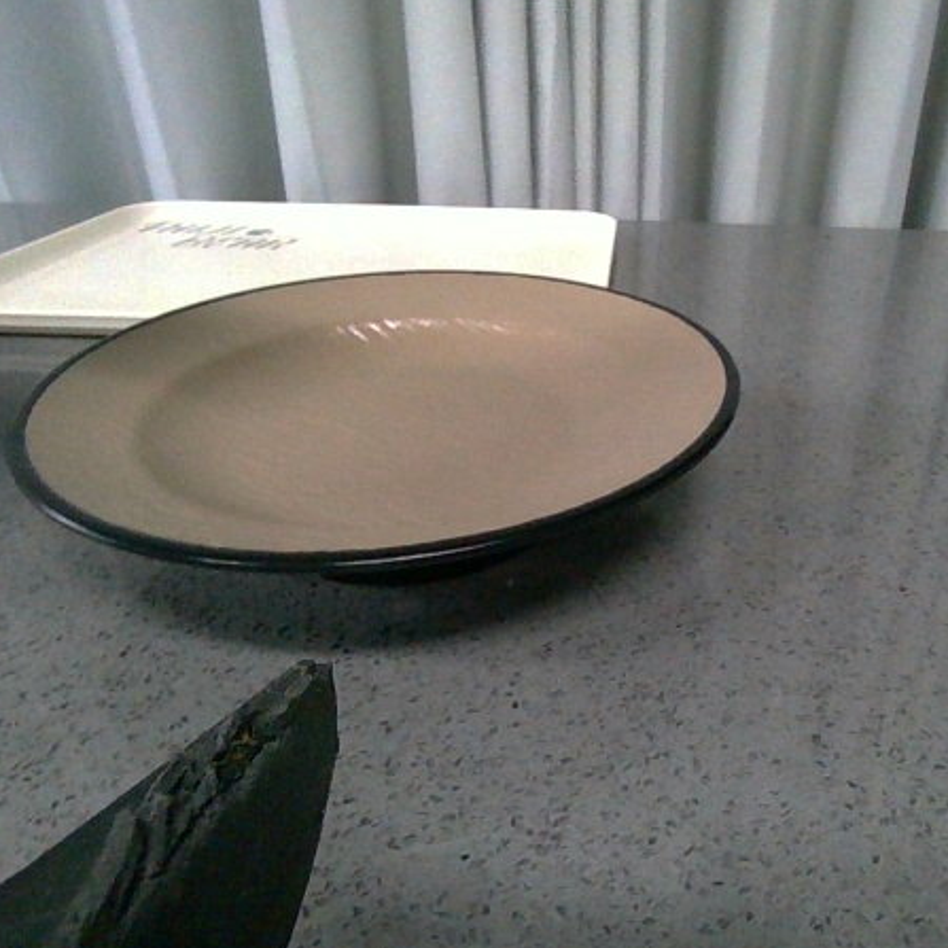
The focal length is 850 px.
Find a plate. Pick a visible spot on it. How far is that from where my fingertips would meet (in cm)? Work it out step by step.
Where the fingertips would meet: pixel (659, 687), depth ≈ 10.0 cm
Plate: pixel (380, 404), depth ≈ 32.3 cm
Ahead = object depth − fingertip depth = 32.3 − 10.0 = 22.3 cm
Right of the fingertips ≈ -8.9 cm
Down from the fingertips ≈ -5.8 cm
Straight-line distance = √(ahead² + right² + down²) = √(22.3² + (-8.9)² + (-5.8)²) = 24.7 cm
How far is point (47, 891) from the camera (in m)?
0.06
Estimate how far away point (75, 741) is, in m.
0.20
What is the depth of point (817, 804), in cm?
18.7
